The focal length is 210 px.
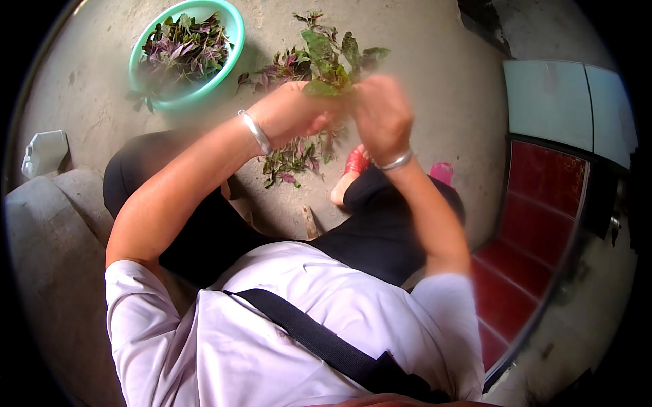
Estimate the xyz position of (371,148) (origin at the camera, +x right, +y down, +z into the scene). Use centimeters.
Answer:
(6.0, -6.7, 25.7)

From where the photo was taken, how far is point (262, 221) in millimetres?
687

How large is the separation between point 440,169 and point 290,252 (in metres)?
0.807

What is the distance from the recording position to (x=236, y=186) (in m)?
0.618

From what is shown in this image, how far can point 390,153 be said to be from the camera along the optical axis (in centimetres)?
24.8

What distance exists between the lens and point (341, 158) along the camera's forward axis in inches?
28.32

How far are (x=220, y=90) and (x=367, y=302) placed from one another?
0.647m

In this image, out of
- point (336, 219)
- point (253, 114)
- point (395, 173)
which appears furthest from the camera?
point (336, 219)

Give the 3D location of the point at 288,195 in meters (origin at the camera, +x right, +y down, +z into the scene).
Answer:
(-0.119, -0.021, 0.686)

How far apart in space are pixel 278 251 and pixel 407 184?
0.222 metres

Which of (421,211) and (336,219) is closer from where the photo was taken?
(421,211)

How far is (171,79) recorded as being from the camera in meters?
0.376

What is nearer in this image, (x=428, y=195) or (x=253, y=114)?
(x=253, y=114)

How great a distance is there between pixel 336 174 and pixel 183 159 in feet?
1.939

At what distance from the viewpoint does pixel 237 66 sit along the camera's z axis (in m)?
0.503

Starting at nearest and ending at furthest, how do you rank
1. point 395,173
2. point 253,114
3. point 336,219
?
point 253,114, point 395,173, point 336,219

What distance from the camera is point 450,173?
0.863m

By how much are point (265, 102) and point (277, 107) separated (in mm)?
15

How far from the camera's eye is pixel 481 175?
1.017m

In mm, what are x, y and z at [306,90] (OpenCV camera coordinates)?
(-18, -111, 187)

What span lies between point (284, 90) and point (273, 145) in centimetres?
6.0

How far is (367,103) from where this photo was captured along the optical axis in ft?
0.731
